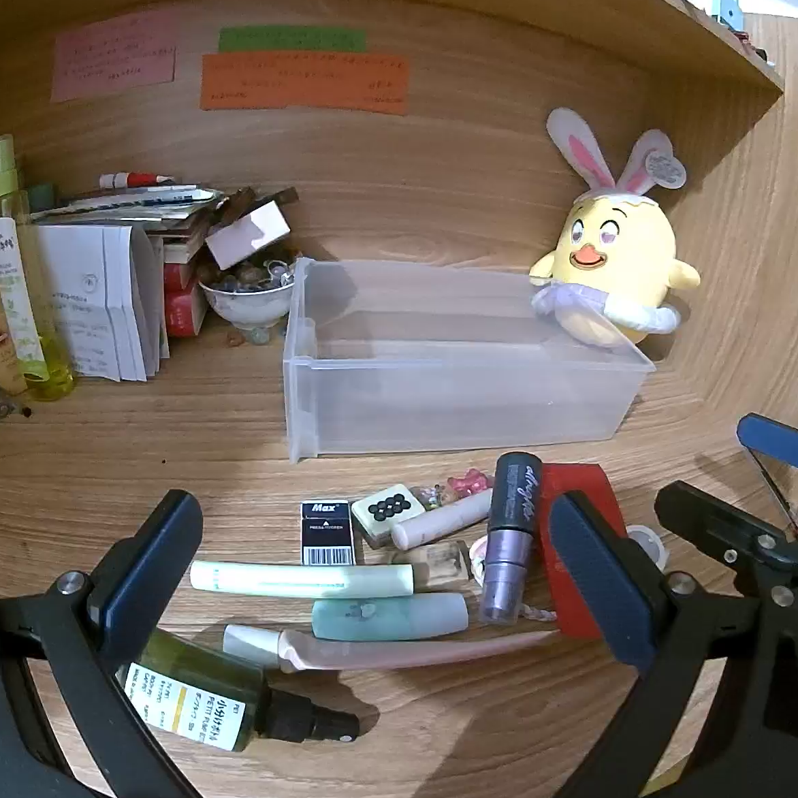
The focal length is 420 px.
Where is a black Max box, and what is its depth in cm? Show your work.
Position in the image: (329, 534)
Edges: (301, 533), (351, 533)
Size in the image = 351 - 301 = 50 px
Real size ≈ 2.7 cm
Distance from the camera = focal length × real size / size in the image = 420 × 2.7 / 50 = 22.7 cm
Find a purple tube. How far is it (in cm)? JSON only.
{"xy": [510, 541], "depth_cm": 18.5}
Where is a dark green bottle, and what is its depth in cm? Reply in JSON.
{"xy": [220, 691], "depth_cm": 10.8}
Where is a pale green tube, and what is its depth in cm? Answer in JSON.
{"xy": [302, 580], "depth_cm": 17.4}
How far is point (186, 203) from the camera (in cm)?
28.5
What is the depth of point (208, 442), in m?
0.27
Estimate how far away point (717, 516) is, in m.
0.10
